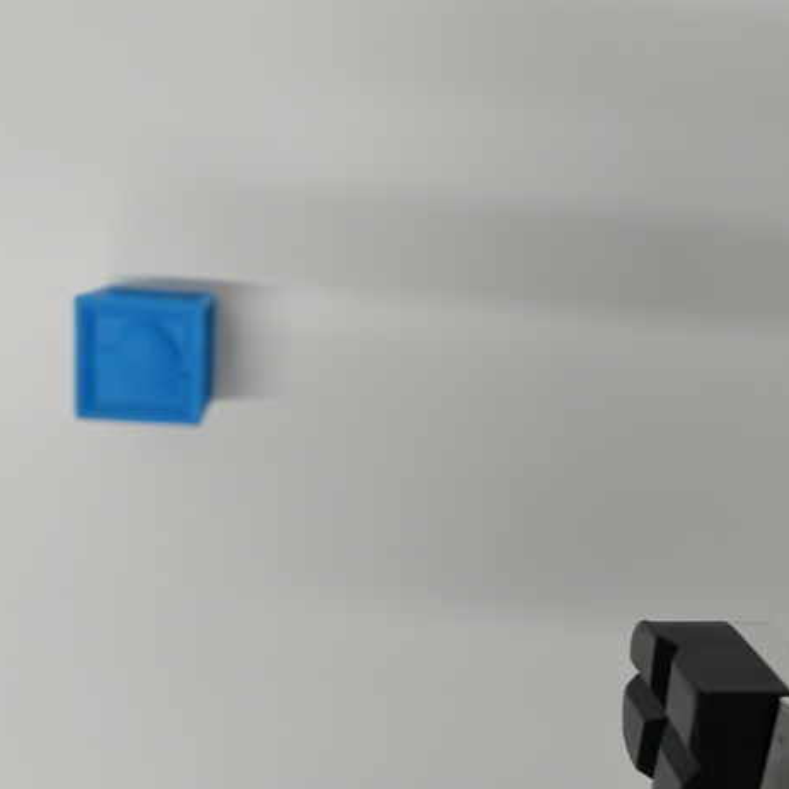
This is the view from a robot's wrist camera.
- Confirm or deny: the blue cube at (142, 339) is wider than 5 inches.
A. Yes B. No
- B
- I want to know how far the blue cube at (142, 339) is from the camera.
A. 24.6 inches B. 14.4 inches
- B
